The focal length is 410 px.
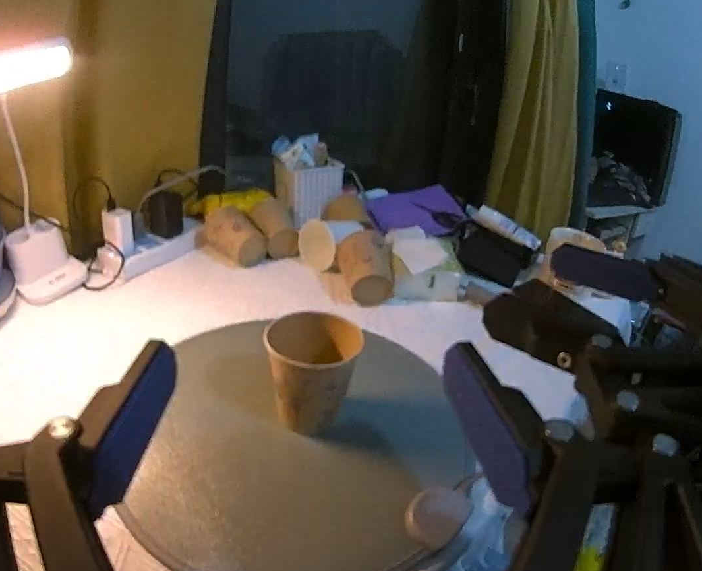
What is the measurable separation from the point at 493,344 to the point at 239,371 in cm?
28.6

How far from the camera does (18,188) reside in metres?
0.380

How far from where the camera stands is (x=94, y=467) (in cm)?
6.4

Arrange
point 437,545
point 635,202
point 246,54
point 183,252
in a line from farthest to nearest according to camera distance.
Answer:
point 635,202
point 246,54
point 183,252
point 437,545

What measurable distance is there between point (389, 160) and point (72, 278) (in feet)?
3.126

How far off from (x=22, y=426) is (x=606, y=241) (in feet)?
5.394

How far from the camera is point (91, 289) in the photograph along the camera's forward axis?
0.451 metres

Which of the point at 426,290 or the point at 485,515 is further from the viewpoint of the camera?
the point at 426,290

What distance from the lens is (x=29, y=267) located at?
1.325 feet

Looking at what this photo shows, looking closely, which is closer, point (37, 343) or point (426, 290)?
point (37, 343)

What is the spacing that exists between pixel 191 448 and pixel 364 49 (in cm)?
96.0

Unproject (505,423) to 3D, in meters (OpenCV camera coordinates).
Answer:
(0.035, 0.032, 0.083)

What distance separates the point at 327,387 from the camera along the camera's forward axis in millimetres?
284

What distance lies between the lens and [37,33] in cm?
29.3

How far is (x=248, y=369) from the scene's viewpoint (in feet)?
1.236

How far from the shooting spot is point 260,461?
285 millimetres

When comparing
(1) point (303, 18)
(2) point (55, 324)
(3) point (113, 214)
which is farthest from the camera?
(1) point (303, 18)

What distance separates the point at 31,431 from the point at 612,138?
210.3 centimetres

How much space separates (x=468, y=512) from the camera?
25.0cm

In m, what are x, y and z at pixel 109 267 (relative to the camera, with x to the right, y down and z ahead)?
(-0.334, -0.018, 0.489)

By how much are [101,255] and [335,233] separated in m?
0.336

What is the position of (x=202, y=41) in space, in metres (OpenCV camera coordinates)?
(-0.209, -0.351, 0.477)

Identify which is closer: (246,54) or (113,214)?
(113,214)
